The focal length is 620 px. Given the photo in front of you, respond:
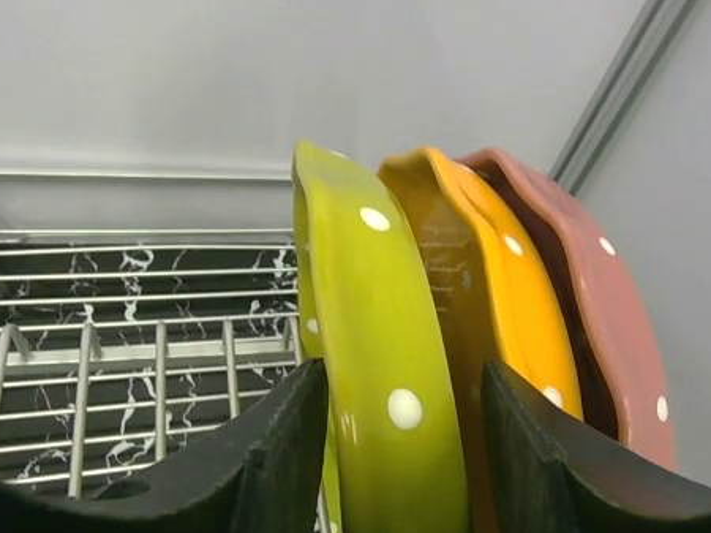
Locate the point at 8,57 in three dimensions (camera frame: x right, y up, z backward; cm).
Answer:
(-23.2, 14.0, -44.0)

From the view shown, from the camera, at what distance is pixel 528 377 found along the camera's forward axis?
0.146 m

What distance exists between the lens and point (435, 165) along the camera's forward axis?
0.190 meters

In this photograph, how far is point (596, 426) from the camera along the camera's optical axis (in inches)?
5.98

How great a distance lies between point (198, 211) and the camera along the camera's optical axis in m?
0.576

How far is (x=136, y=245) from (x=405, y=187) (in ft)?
1.437

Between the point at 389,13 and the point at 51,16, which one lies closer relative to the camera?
the point at 51,16

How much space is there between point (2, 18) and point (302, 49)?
0.192m

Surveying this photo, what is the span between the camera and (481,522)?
0.453ft

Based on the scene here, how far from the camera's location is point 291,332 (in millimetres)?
561

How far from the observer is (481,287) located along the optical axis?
0.158 meters

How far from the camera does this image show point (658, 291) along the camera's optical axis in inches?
19.42

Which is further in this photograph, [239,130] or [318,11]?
[239,130]

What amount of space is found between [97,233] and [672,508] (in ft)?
1.881

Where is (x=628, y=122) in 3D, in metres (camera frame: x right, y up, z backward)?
(0.239, 0.127, -0.529)

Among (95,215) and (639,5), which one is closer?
(639,5)

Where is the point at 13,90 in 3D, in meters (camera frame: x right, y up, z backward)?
(-0.239, 0.123, -0.460)

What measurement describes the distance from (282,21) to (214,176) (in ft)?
0.501

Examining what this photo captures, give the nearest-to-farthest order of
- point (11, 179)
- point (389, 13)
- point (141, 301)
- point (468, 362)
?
point (468, 362) < point (389, 13) < point (11, 179) < point (141, 301)

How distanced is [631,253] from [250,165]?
0.342 m

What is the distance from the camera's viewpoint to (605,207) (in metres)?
0.560

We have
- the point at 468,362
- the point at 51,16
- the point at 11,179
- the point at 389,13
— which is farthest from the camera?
the point at 11,179
